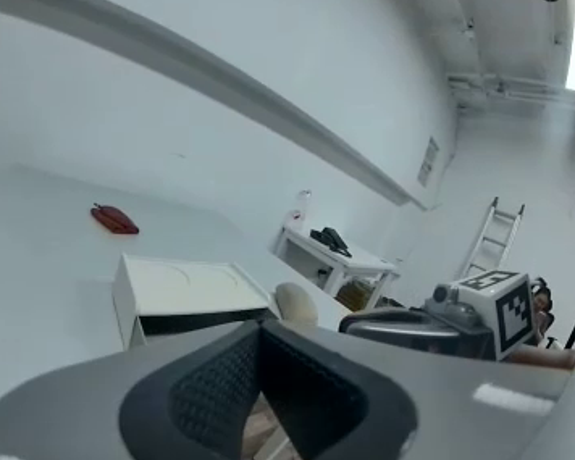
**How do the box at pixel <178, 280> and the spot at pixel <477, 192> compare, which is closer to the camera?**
the box at pixel <178, 280>

